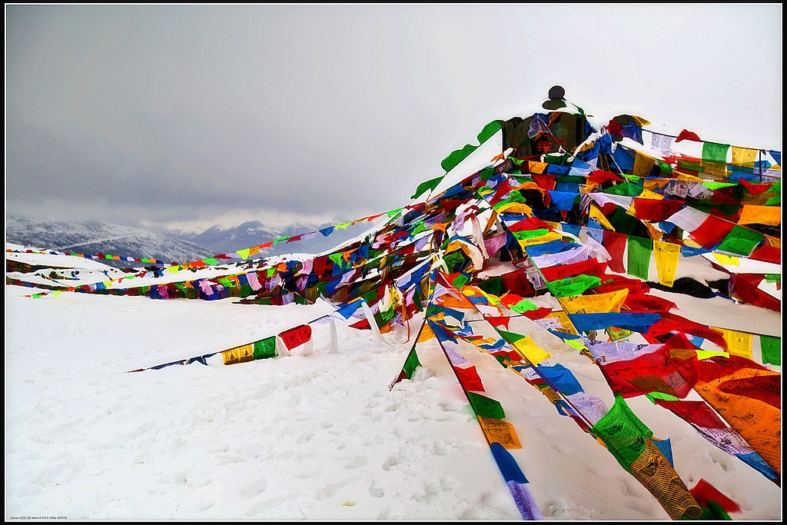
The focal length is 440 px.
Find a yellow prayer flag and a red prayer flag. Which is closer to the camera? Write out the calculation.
Yellow prayer flag: at (595, 302), depth ≈ 228.0 cm
Red prayer flag: at (693, 413), depth ≈ 181.9 cm
Compare the depths: 181.9 < 228.0
Answer: red prayer flag
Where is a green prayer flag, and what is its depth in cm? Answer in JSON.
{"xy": [622, 433], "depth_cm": 182.6}
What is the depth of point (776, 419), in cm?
166.8
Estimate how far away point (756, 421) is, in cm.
167.1
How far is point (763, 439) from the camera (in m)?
1.631
